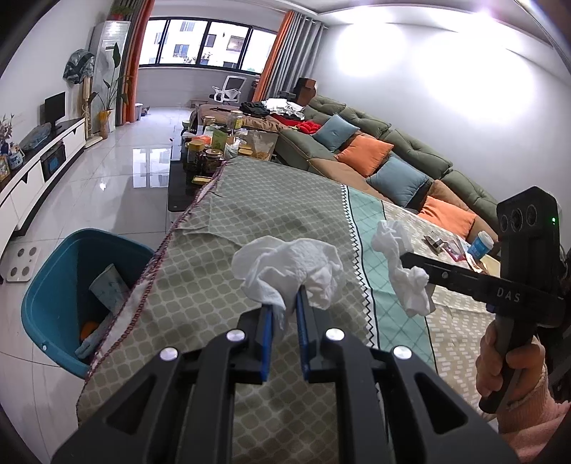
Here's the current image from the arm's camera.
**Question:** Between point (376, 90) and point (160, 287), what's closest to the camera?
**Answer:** point (160, 287)

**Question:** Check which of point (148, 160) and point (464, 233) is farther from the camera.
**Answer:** point (148, 160)

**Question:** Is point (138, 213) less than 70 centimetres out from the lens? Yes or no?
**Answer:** No

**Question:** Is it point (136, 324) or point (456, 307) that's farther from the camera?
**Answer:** point (456, 307)

